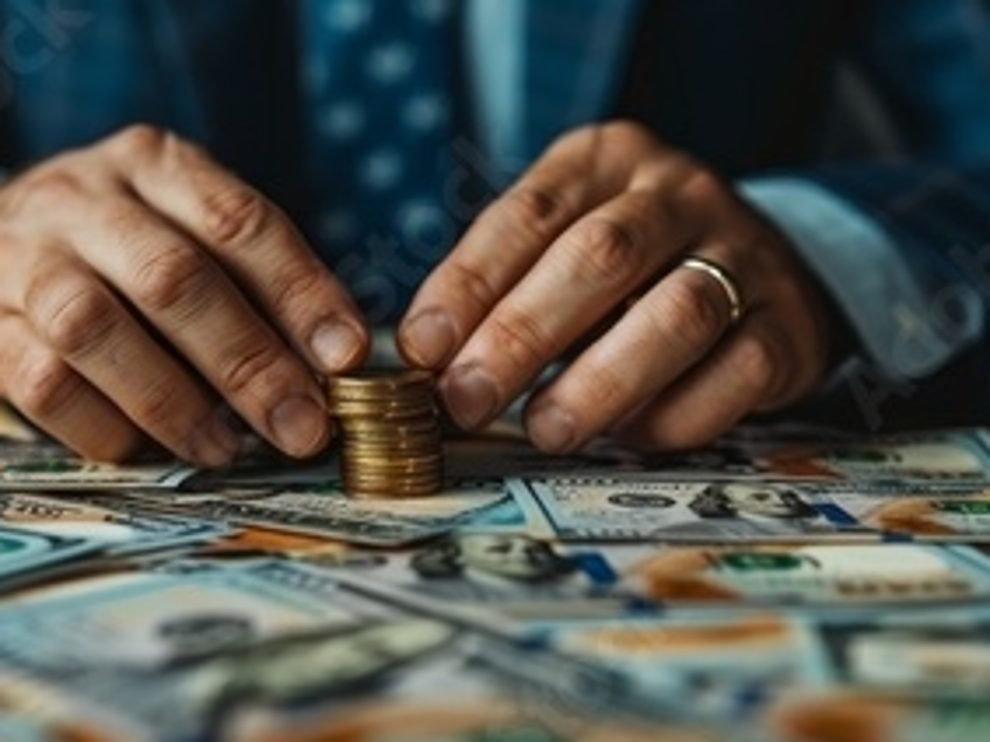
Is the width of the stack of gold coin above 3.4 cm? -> nope
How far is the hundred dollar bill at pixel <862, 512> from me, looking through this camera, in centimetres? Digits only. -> 58.0
